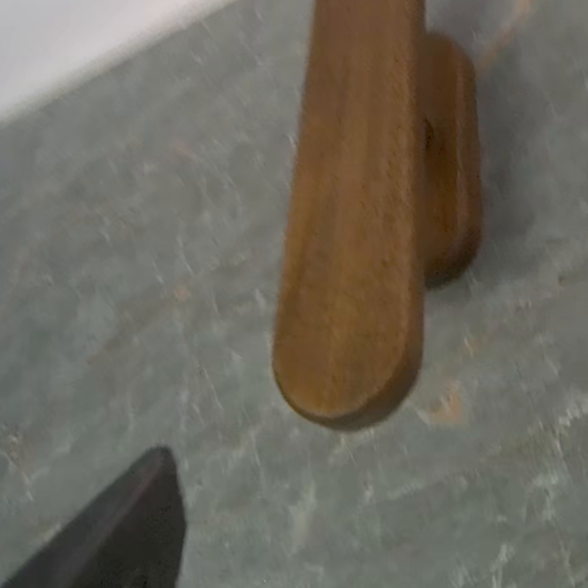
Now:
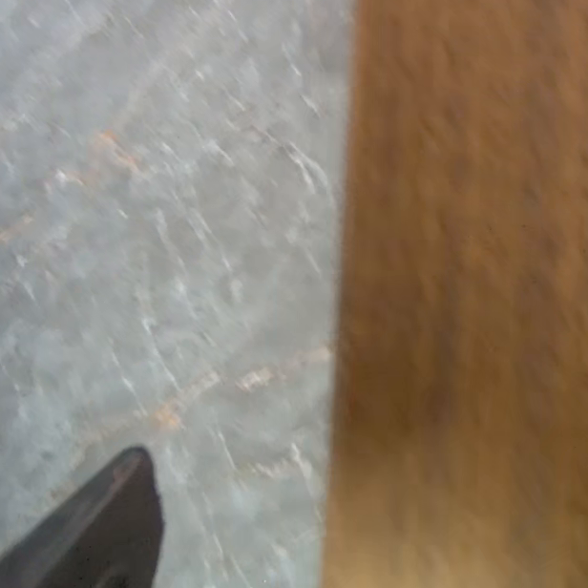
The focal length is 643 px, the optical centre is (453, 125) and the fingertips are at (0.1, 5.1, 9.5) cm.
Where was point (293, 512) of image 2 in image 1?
[249, 329]
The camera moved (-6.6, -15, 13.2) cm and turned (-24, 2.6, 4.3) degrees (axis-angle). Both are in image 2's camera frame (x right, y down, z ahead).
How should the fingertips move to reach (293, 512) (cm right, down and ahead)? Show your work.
In image 1: (249, 329)
Lens distortion: small
Without the rotation = (249, 329) rotated by (24, -2.6, -4.3) degrees = (232, 69)
Shift in y = 69 - 512 = -443 px
Pixels from centre = 69 - 125 = -56 px
Depth = (focal length × move down - pixels from centre × move ahead) / shift = (643 × (-15) - (-56) × 13.2) / (-443) = (-9645 - (-739.2)) / (-443) = -8905.8 / (-443) = 20.1 cm
Right of the camera ≈ -5.0 cm
Down from the camera ≈ 11.3 cm
Offset = (right, down, depth) - fingertips = (-5.0, 11.3, 20.1) - (0.1, 5.1, 9.5) = (-5.1, 6.2, 10.6) cm
If I closed now, would that point be between the fingertips? no
